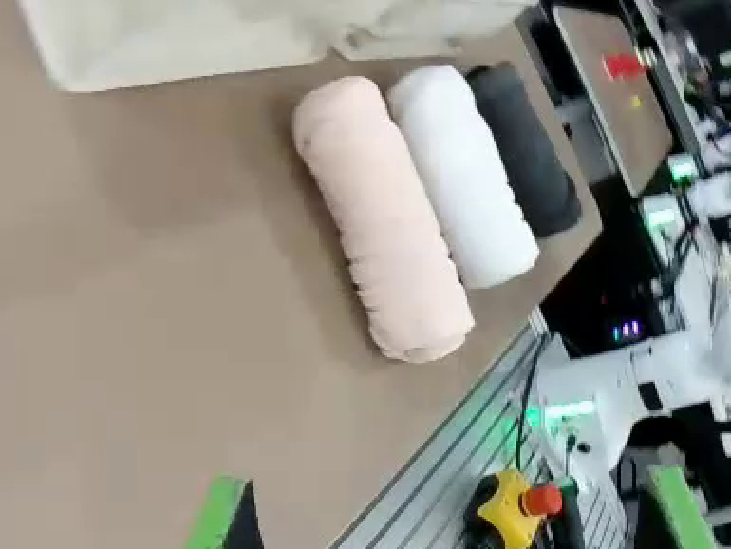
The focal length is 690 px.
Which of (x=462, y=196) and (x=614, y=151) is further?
(x=614, y=151)

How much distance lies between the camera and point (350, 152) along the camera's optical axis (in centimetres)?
48.5

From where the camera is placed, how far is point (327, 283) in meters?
0.501

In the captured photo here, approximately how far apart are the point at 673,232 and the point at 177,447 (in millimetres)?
1933

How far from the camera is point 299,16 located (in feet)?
1.531

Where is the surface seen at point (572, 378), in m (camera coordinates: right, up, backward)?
(0.313, -0.158, -1.003)

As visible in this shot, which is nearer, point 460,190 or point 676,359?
point 460,190

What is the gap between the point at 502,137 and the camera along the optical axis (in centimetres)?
75.4

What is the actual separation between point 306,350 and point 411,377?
0.380ft

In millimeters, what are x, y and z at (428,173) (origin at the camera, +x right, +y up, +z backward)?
(55, 90, -612)

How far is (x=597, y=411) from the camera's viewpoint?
95.7 cm

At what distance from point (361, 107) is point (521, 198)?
335 mm

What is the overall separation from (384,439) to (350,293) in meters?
0.112

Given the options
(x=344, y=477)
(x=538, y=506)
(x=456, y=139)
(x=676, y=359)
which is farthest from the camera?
(x=676, y=359)

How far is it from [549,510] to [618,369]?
0.295 m

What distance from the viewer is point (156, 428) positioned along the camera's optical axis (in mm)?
351

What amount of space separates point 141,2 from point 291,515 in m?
0.305

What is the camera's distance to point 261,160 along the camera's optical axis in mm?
485

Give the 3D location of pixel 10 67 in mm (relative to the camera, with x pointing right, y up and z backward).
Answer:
(-202, 116, -341)

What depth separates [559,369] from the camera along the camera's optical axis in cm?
102.7

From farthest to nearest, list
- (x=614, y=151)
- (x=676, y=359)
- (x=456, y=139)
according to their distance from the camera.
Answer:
1. (x=614, y=151)
2. (x=676, y=359)
3. (x=456, y=139)

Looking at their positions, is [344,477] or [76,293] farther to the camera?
[344,477]

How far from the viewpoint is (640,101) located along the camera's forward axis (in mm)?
2373
